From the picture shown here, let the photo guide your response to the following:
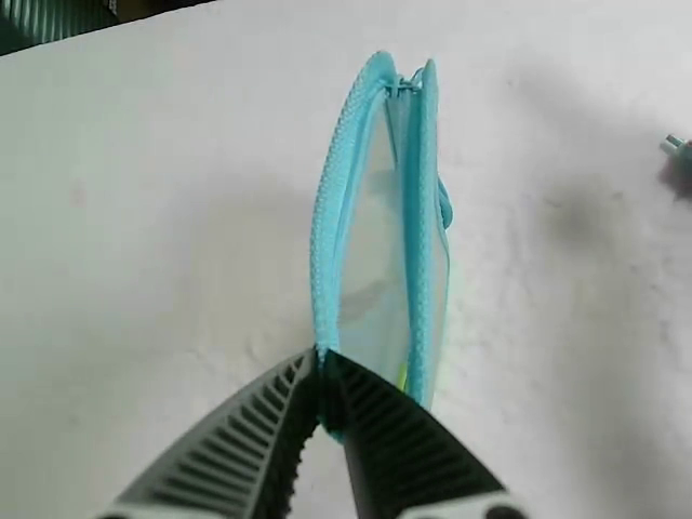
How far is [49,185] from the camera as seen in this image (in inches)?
15.12

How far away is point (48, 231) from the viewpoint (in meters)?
0.374

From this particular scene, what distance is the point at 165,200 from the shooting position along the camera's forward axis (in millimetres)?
368

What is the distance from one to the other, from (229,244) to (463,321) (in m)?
0.172

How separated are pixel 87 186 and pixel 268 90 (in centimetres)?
15.9

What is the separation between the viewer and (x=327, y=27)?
1.280 feet

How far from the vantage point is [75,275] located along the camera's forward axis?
1.187 ft

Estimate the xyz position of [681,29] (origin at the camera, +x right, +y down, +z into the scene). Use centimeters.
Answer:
(24.5, -16.9, 35.4)

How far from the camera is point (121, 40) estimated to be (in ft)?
1.335

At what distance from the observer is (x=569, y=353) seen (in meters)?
0.305

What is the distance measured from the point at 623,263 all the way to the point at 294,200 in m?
0.226

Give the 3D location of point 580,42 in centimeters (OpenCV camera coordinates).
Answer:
(17.4, -16.2, 36.3)

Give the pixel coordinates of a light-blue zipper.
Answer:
[380,248]

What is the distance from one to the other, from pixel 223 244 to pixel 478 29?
9.99 inches

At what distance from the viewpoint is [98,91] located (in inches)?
15.68
